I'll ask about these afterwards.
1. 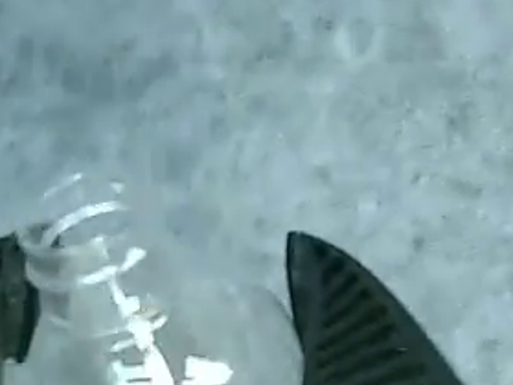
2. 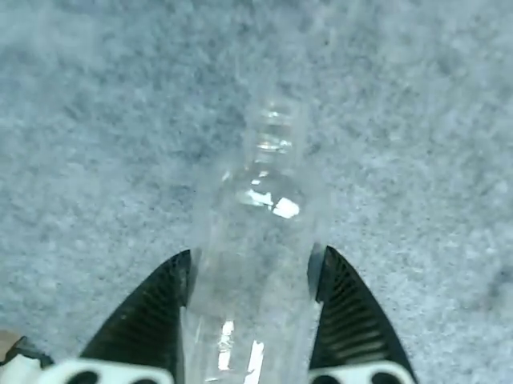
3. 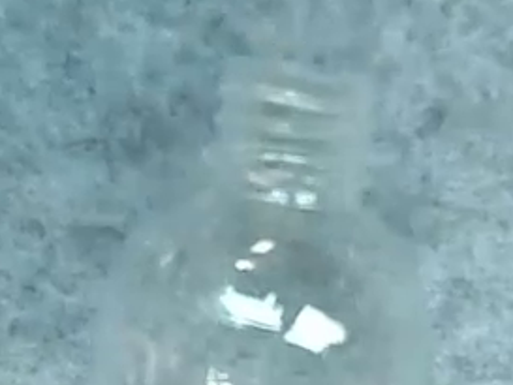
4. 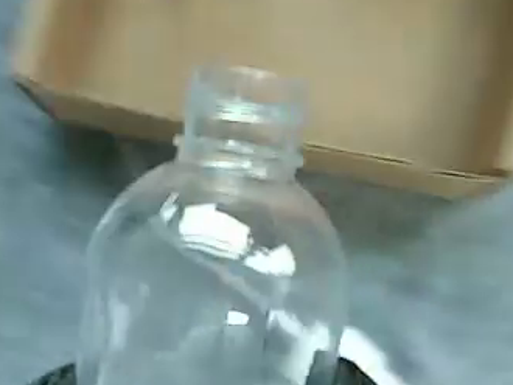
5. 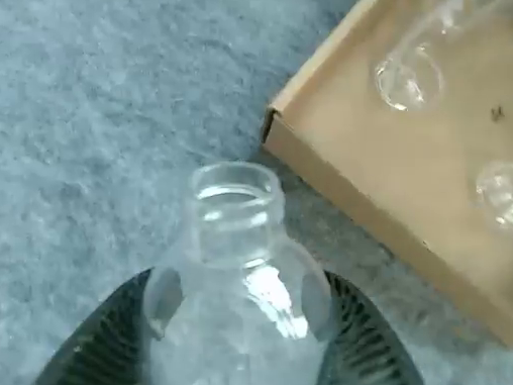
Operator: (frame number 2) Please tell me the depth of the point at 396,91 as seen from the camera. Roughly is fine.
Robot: ~11 centimetres.
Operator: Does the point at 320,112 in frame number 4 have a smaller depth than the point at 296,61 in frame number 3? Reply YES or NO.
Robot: NO.
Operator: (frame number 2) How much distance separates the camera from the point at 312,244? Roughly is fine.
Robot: ~13 centimetres.
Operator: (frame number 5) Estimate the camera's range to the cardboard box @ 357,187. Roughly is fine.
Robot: ~17 centimetres.
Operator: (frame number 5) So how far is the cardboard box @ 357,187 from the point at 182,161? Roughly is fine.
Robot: ~8 centimetres.
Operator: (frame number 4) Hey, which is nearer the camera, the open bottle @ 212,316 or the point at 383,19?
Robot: The open bottle @ 212,316.
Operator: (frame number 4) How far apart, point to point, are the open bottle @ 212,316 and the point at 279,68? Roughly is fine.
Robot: ~15 centimetres.
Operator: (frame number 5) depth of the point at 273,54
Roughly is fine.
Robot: ~23 centimetres.
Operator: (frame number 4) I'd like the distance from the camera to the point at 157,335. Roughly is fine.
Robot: ~12 centimetres.
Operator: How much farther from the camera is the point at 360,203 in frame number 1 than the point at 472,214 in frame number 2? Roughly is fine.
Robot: 2 centimetres.
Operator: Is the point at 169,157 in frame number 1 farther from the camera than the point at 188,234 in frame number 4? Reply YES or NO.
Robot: YES.
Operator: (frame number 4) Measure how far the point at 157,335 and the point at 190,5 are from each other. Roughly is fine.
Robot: ~17 centimetres.
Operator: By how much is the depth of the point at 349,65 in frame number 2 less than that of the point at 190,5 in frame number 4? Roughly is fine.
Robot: 15 centimetres.
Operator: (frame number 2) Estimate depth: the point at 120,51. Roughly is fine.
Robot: ~11 centimetres.
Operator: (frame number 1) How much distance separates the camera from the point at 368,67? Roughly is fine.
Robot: ~15 centimetres.
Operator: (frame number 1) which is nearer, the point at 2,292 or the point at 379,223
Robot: The point at 2,292.
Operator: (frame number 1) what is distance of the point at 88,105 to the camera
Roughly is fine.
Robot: ~14 centimetres.
